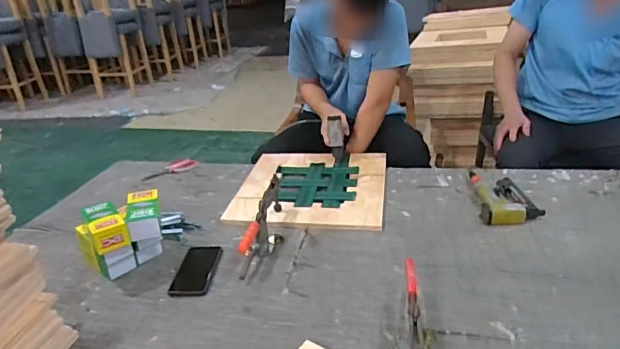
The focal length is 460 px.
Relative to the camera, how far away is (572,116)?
4.982 ft

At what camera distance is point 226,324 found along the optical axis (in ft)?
2.734

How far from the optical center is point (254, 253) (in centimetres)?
101.5

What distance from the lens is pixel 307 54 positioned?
5.143 ft

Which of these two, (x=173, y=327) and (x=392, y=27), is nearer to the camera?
(x=173, y=327)

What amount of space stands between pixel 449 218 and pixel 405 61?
0.554 m

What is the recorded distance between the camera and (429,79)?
2092 millimetres

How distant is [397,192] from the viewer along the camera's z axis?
123.8 cm

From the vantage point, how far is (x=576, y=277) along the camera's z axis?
0.878 m

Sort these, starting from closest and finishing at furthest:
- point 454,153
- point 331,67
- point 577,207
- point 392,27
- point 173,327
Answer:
point 173,327
point 577,207
point 392,27
point 331,67
point 454,153

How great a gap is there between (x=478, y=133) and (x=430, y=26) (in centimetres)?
69.6

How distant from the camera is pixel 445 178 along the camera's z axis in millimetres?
1285

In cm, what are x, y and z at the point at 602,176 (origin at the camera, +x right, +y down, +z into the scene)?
(77.7, 0.4, 123.3)

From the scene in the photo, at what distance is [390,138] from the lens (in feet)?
4.783

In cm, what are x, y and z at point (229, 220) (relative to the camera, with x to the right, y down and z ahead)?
(-20.4, 11.5, 116.8)

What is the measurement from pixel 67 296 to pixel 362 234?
0.636 m

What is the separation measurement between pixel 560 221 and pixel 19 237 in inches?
51.20

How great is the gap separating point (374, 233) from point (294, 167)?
0.422 m

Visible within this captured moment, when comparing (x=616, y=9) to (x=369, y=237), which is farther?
(x=616, y=9)

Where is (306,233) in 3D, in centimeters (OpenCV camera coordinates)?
(-0.8, 13.9, 109.9)

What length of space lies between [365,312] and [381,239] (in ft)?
0.762

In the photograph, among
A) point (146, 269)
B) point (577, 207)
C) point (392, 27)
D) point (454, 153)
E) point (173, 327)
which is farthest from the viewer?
point (454, 153)

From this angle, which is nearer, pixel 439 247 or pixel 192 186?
pixel 439 247
